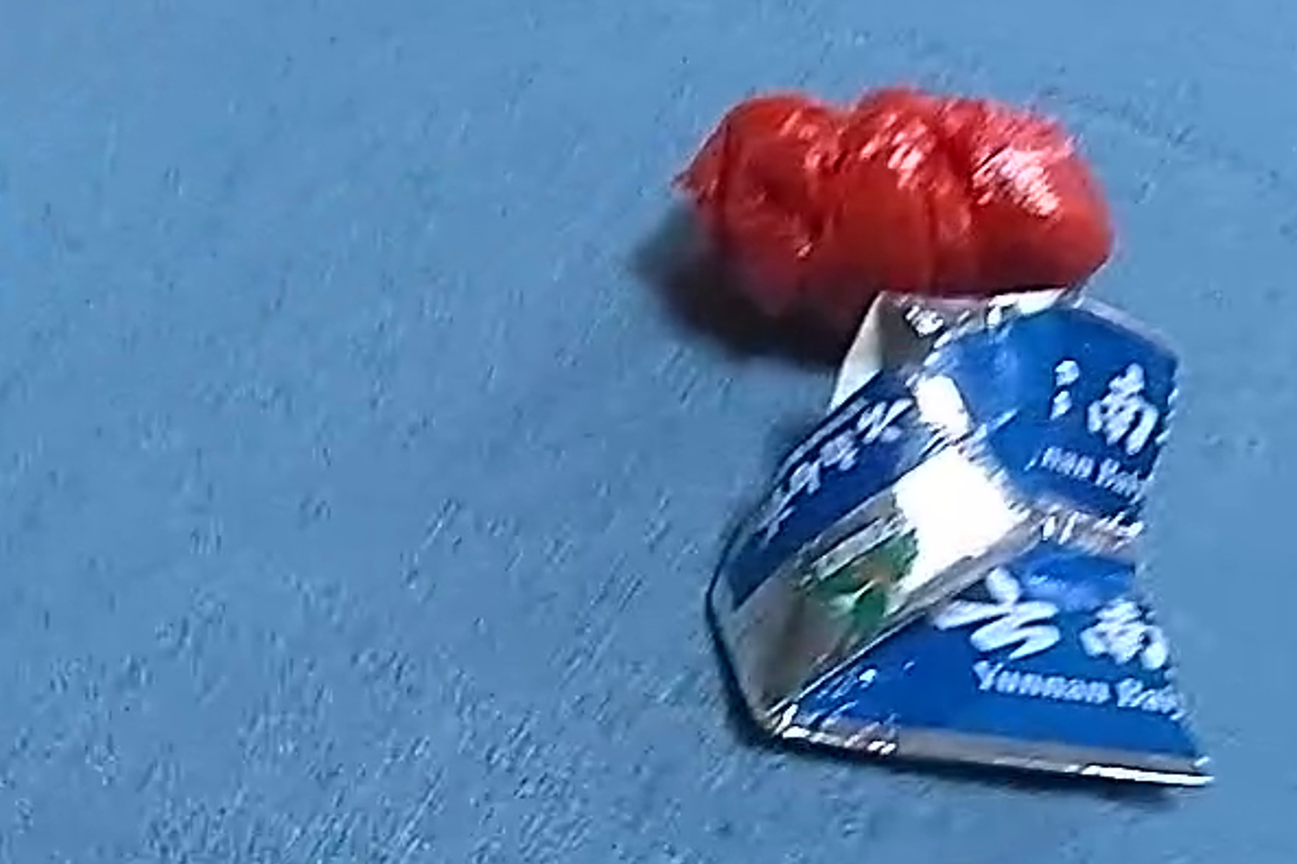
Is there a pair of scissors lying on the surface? No, there isn't.
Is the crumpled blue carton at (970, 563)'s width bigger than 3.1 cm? Yep.
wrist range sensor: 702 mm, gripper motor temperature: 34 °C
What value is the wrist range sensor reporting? The wrist range sensor is reporting 702 mm.
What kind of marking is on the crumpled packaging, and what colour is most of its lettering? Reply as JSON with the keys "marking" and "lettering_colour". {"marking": "printed Chinese characters and Latin letters", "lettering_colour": "white"}
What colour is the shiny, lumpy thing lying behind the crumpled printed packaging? The shiny, lumpy thing is red.
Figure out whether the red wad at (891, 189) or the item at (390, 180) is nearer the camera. The red wad.
